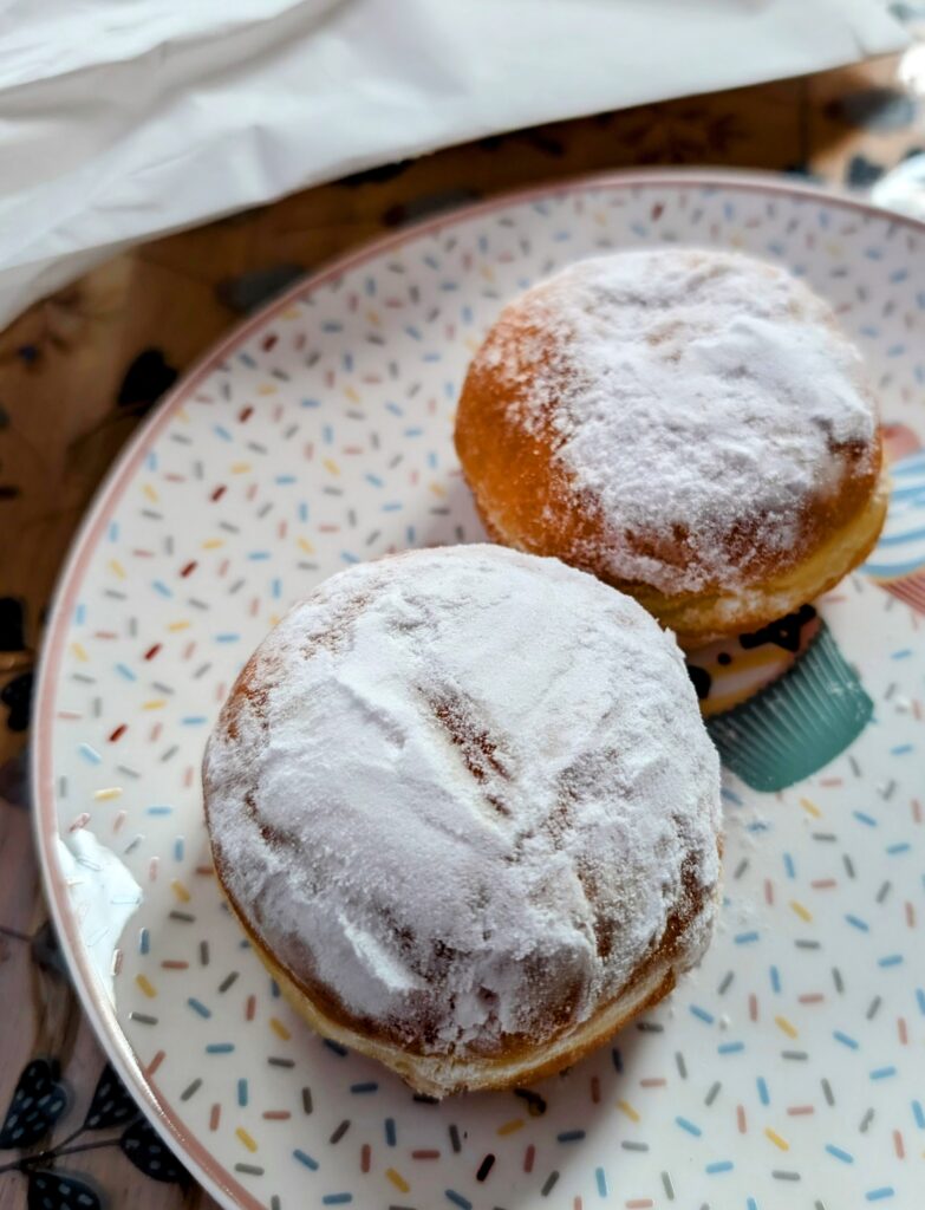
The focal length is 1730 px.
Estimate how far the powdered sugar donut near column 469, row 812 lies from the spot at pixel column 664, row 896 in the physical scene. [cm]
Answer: 4 cm
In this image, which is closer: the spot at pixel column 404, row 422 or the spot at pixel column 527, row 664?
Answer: The spot at pixel column 527, row 664
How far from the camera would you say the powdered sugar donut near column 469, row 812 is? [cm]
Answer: 28 cm
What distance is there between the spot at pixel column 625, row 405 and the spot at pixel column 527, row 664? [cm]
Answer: 6 cm
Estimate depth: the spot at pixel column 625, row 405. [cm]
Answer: 33 cm
